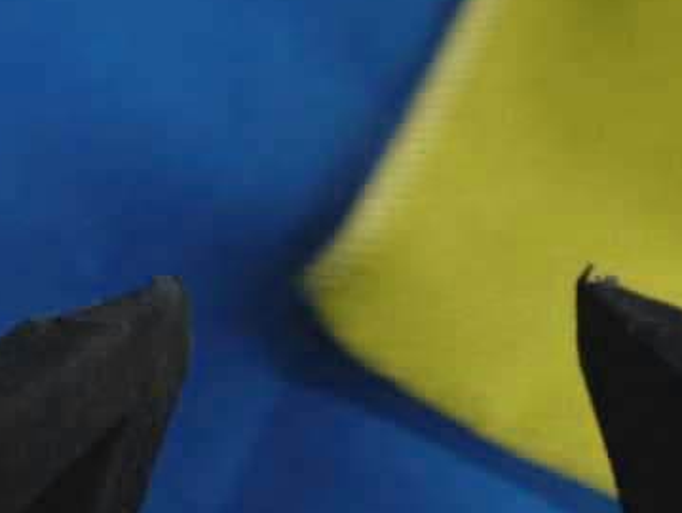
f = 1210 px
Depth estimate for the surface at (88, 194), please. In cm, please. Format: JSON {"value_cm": 19.7}
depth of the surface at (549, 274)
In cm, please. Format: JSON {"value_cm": 19.6}
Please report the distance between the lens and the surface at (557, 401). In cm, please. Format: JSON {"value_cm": 18.7}
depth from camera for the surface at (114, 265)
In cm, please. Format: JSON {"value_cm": 19.5}
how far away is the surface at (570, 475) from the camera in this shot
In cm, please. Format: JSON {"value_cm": 18.4}
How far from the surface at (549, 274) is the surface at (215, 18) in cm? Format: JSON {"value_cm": 7.2}
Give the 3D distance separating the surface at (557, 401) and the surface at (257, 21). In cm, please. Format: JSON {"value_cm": 8.3}
